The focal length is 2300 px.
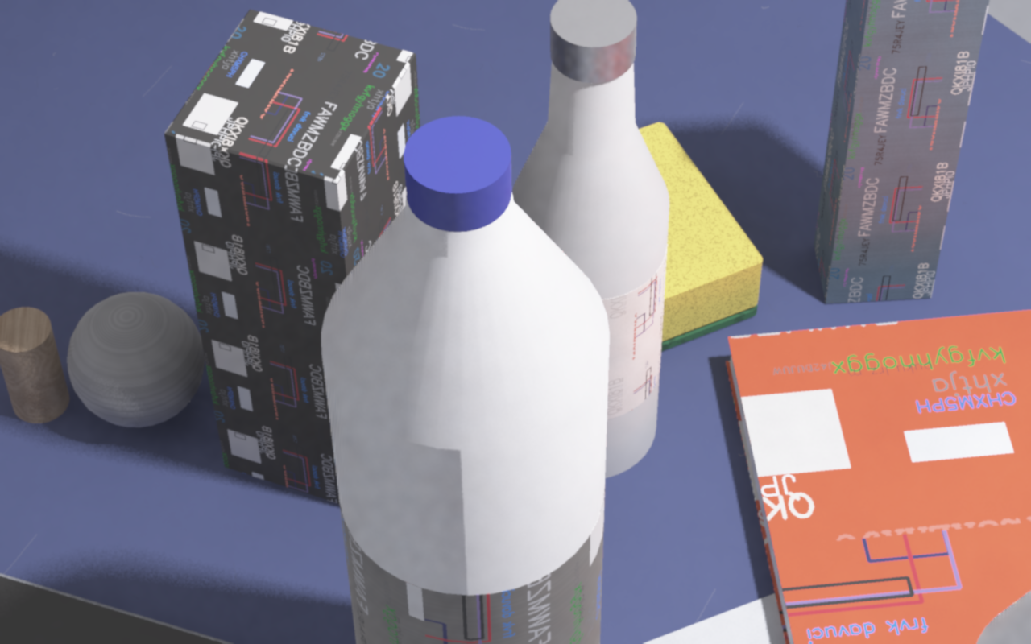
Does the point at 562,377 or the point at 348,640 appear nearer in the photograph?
the point at 562,377

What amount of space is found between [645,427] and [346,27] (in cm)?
29.8

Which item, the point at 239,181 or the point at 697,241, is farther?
the point at 697,241

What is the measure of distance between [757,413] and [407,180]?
0.345 meters

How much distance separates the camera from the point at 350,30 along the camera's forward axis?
1132 mm

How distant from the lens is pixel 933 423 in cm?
94.8

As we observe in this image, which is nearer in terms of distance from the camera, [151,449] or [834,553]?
[834,553]

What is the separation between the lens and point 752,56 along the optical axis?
111.7 centimetres

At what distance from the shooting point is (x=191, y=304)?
101.9 cm

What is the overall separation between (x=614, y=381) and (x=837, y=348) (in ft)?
0.387

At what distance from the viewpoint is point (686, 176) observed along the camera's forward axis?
1.013 metres

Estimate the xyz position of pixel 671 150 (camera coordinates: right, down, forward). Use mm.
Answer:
(69, -77, 1024)

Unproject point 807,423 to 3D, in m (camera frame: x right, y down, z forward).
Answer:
(0.120, 0.042, 0.948)

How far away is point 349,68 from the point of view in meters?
0.828

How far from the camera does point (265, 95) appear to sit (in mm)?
820

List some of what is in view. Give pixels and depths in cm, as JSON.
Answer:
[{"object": "cylinder", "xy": [32, 365], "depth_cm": 94.8}, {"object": "box", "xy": [285, 223], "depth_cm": 82.1}]

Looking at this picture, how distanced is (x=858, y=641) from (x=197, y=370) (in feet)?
0.958

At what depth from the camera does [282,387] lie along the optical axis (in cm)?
89.9
